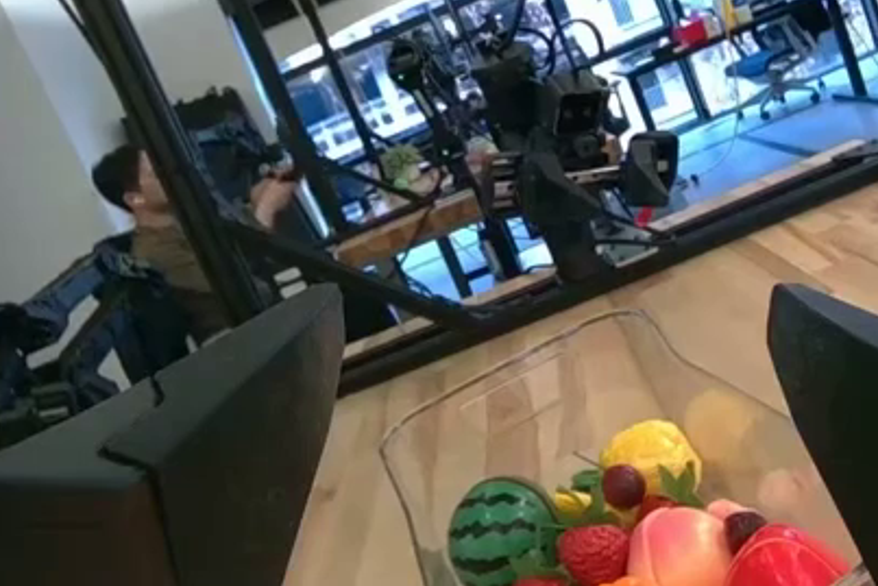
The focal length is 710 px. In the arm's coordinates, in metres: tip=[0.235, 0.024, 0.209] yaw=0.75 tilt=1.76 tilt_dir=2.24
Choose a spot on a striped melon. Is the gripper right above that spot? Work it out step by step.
Striped melon: at (504, 519)
Spot straight below the gripper: below the picture
Error right in the picture ≈ -0.082 m
Error up in the picture ≈ 0.230 m
Picture right, in the arm's axes = (cos(yaw), sin(yaw)) = (cos(0.75), sin(0.75)) = (0.732, 0.682)
Picture up, in the arm's axes = (-sin(yaw), cos(yaw)) = (-0.682, 0.732)
Move = error right × picture right + error up × picture up = -0.082 × (0.732, 0.682) + 0.230 × (-0.682, 0.732) = (-0.217, 0.112) m
New position = tip + move = (0.235, 0.024) + (-0.217, 0.112) = (0.018, 0.136) m
Distance to move = √((-0.217)² + 0.112²) = 0.244 m
Lined up (within 0.02 m)? 0.244 ≥ 0.02, so no
